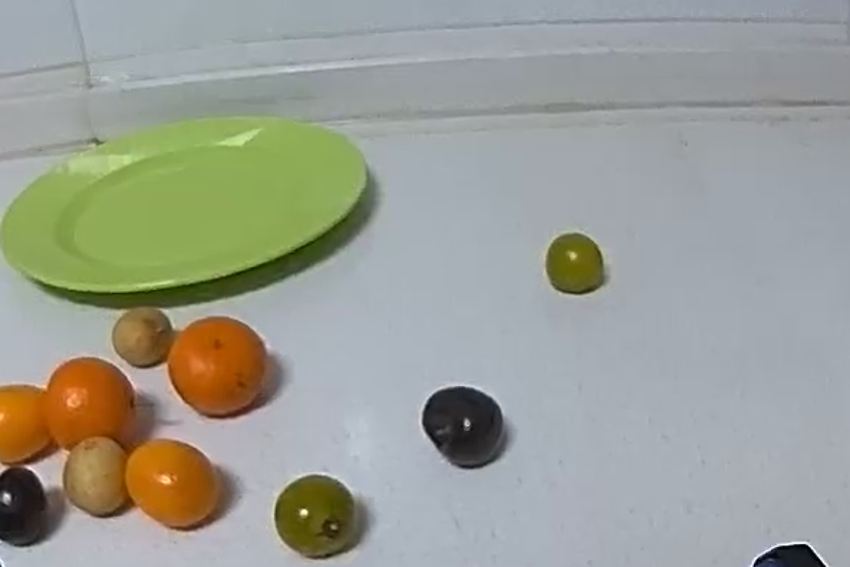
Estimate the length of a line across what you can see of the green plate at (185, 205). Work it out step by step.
Real size ≈ 21.6 cm
Opposite edges: (1, 252), (367, 167)
Size in the image = √((367 - 1)² + (252 - 167)²) = 376 px
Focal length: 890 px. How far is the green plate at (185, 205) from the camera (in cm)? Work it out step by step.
Distance = focal length · real size / size in the image = 890 · 21.6 / 376 = 51.1 cm
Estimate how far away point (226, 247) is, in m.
0.473
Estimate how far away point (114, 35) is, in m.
0.612
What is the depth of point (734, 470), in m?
0.310
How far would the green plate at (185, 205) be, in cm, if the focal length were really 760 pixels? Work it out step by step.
Distance = focal length · real size / size in the image = 760 · 21.6 / 376 = 43.7 cm
